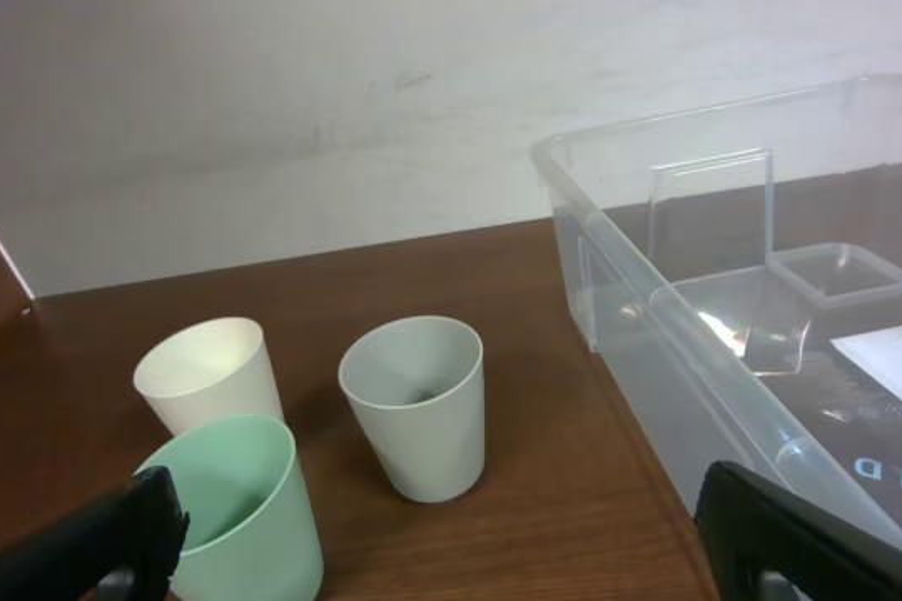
Question: The container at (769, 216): still ahead of the fingertips after they advance 0.16 metres in the direction they face? Return a boolean.
Answer: true

Question: Estimate the straight-line distance from the gripper tips to the white cup at (413, 384).
Answer: 0.238 metres

Question: Give me the in-plane correction for aiming the gripper at the mint green plastic cup at (253, 551).
Answer: 0.076 metres left, 0.111 metres down

